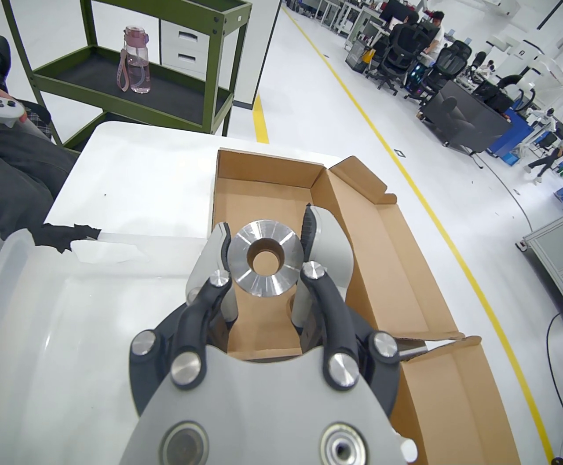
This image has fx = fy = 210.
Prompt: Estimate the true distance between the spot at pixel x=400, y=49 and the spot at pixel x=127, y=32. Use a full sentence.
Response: distance from the spot at pixel x=400, y=49 to the spot at pixel x=127, y=32 is roughly 430.1 centimeters

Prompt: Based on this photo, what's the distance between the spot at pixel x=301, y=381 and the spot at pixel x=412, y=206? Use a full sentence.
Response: The distance from the spot at pixel x=301, y=381 to the spot at pixel x=412, y=206 is 202.3 centimeters.

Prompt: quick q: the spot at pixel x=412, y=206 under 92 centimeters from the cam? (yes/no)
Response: no

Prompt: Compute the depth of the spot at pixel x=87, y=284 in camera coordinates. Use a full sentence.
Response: The depth at the spot at pixel x=87, y=284 is 26.5 centimeters.

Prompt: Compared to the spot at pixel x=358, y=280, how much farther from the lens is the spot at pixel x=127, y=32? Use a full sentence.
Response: Measured from the camera, the spot at pixel x=127, y=32 sits behind the spot at pixel x=358, y=280 by 35.7 centimeters.

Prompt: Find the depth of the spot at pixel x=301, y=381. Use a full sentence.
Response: The depth at the spot at pixel x=301, y=381 is 5.6 centimeters.

